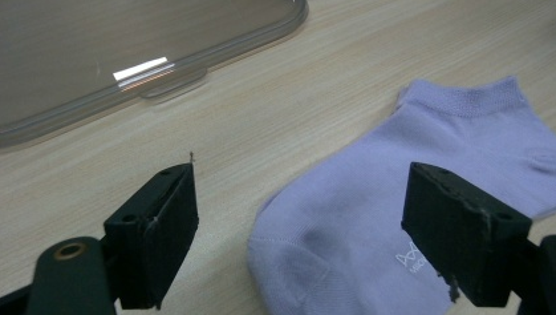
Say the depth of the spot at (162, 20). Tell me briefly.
The depth is 20.2 cm.
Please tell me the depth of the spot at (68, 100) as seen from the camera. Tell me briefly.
Estimated at 16.4 cm.
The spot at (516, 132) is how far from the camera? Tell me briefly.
It's 16.8 cm away.
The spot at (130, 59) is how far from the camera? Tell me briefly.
About 18.2 cm.
